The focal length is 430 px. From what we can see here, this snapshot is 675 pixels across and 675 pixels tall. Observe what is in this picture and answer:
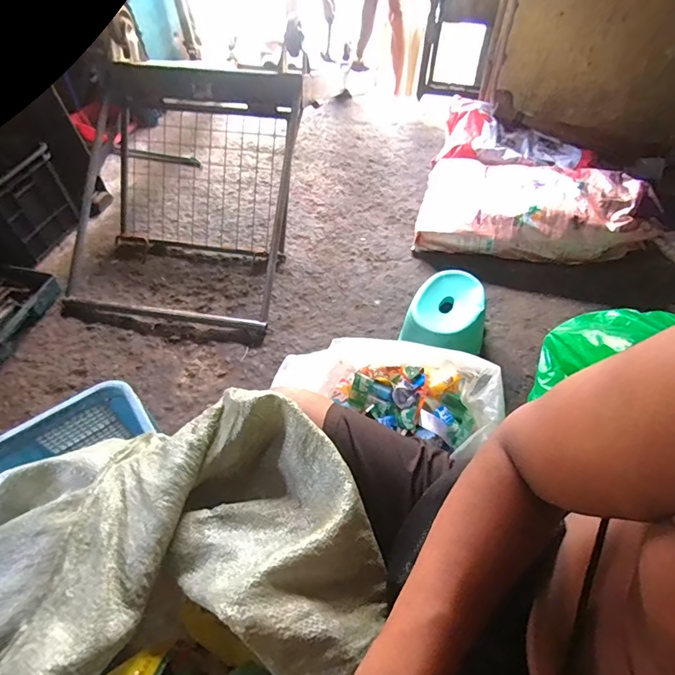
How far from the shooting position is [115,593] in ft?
1.37

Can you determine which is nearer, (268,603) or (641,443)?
(641,443)

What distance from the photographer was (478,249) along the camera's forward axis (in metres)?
1.45

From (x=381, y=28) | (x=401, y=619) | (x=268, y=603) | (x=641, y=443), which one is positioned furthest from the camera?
(x=381, y=28)

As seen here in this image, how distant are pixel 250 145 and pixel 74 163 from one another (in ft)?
2.18

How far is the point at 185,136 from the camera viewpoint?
1.51m

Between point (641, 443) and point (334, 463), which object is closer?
point (641, 443)

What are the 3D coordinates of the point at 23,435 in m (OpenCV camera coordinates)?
(-0.639, 0.200, 0.866)

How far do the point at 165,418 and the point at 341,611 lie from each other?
911mm

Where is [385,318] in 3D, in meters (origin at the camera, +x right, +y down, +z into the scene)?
(0.155, -0.061, 1.366)

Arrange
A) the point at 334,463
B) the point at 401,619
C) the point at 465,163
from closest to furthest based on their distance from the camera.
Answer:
1. the point at 401,619
2. the point at 334,463
3. the point at 465,163

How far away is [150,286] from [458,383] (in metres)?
1.09

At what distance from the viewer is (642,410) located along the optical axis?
193 mm

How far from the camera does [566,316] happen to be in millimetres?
1314

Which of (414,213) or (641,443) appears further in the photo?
(414,213)

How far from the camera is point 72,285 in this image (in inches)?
58.40

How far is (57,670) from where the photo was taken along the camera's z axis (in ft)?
1.15

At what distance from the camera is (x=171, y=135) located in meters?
1.51

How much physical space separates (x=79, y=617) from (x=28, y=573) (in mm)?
98

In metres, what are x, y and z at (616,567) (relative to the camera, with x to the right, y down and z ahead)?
(0.216, 0.178, 0.330)

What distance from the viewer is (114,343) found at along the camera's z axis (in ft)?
4.42

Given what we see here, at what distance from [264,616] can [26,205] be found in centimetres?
157.3

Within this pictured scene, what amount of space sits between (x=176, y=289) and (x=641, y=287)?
1566 mm
